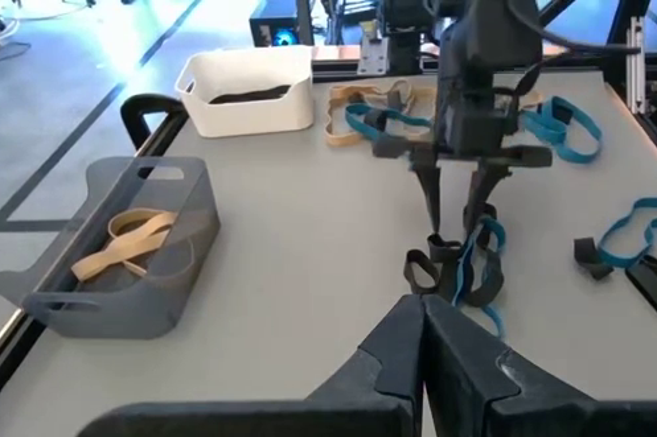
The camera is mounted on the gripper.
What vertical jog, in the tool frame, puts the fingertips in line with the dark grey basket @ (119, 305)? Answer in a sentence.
For the arm to point straight at the dark grey basket @ (119, 305), its up/down shift in the end effector's frame is 0.120 m down.
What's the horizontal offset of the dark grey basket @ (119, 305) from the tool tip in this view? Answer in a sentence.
The side offset from the fingertips to the dark grey basket @ (119, 305) works out to 0.234 m left.
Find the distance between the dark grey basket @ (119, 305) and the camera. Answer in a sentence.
The dark grey basket @ (119, 305) appears at a camera distance of 0.363 m.
